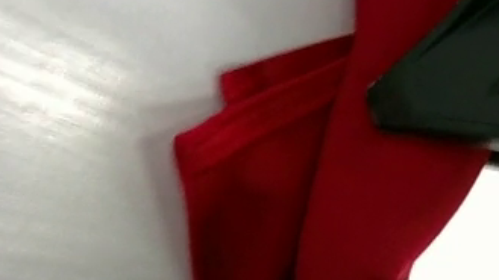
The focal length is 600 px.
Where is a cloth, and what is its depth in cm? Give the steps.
Location: (328, 203)
Edge pixels: (174, 149), (440, 230)
Size in pixels = √((440 − 174)² + (230 − 149)²) = 278 px
True size ≈ 6.4 cm
Depth = focal length × true size ÷ size in pixels = 600 × 6.4 ÷ 278 = 13.8 cm
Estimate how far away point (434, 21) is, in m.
0.145
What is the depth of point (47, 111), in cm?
11.2
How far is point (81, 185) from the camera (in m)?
0.118
